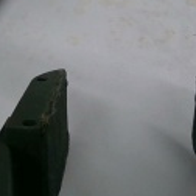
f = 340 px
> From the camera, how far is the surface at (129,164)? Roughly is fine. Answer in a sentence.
I'd estimate 0.11 m.
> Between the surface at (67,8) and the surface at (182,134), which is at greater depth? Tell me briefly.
The surface at (67,8), I'd say.
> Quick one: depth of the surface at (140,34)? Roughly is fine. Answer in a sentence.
I'd estimate 0.14 m.
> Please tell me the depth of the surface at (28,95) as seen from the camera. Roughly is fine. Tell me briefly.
Roughly 0.08 m.
